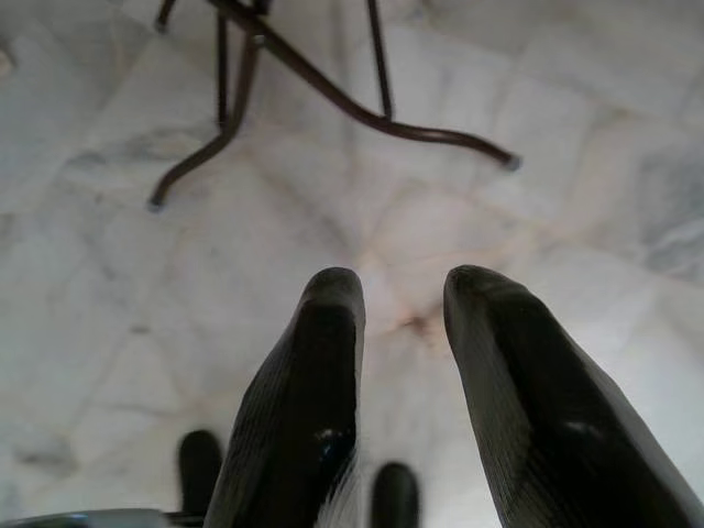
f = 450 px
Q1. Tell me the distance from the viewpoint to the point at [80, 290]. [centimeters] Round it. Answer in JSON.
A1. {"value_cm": 81}

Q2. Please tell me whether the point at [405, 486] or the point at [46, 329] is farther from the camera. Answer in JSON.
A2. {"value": "point at [46, 329]"}

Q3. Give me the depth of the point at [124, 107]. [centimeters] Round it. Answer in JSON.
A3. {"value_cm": 89}

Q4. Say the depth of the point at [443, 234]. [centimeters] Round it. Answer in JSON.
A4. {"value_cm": 72}

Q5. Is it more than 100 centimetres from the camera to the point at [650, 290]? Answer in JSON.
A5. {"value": false}

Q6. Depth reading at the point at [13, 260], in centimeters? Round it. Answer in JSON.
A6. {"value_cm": 85}

